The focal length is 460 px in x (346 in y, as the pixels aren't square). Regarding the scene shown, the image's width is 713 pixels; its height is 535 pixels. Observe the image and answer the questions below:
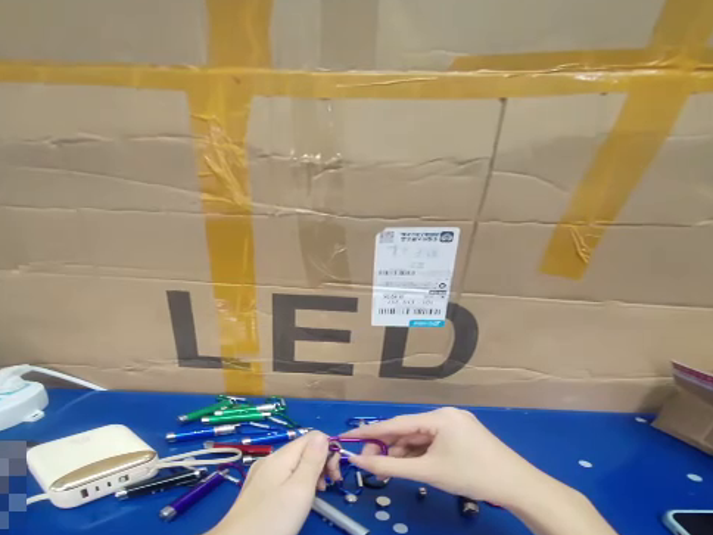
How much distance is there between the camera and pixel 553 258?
46.8 cm

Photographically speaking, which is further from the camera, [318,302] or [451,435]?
[318,302]

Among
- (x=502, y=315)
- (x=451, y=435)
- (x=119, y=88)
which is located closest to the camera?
(x=451, y=435)

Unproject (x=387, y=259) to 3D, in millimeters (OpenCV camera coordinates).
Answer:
(28, -7, 470)

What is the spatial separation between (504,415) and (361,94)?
43.2 centimetres

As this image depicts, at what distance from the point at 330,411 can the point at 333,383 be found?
45 millimetres

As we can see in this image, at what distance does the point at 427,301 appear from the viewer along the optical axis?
0.48m

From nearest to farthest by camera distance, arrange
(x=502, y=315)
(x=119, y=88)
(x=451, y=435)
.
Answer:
(x=451, y=435) < (x=119, y=88) < (x=502, y=315)

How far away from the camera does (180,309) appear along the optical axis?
0.49 m

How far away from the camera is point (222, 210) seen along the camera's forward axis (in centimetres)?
45.6

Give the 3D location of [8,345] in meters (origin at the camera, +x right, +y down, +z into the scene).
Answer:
(-0.402, 0.113, 0.497)

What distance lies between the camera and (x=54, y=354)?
500mm

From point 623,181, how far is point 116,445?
1.705ft

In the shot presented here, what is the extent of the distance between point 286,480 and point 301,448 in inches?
1.18

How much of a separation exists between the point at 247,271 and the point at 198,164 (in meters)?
0.13

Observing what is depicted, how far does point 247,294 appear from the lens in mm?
485

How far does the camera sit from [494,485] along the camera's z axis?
0.24 meters

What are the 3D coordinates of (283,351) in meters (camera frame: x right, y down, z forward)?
(-0.082, 0.121, 0.501)

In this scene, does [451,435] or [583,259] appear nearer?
[451,435]

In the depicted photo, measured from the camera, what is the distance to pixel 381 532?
11.16 inches

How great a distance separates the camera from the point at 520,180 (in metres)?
0.45

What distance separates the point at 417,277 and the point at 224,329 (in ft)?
0.71
